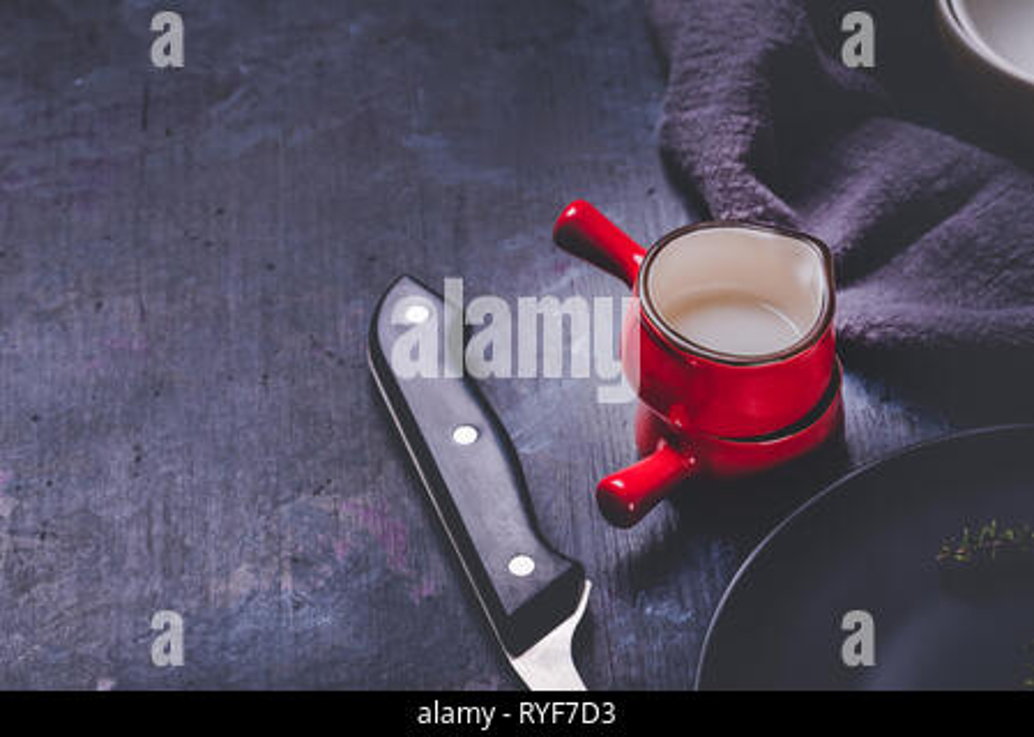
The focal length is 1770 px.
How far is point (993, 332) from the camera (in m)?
0.538
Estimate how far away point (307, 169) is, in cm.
62.2
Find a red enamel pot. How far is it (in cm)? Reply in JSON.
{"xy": [717, 348], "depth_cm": 52.2}
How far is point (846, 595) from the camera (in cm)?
51.0
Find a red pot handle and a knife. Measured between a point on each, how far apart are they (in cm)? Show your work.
Red pot handle: pixel (643, 484), depth: about 50.7 cm
Knife: pixel (475, 484), depth: about 52.9 cm
Gap across the image: about 4.9 cm
Depth gap = 52.9 - 50.7 = 2.2 cm
Distance = sqrt(gap across the image^2 + depth gap^2) = sqrt(4.9^2 + 2.2^2) = 5.4 cm
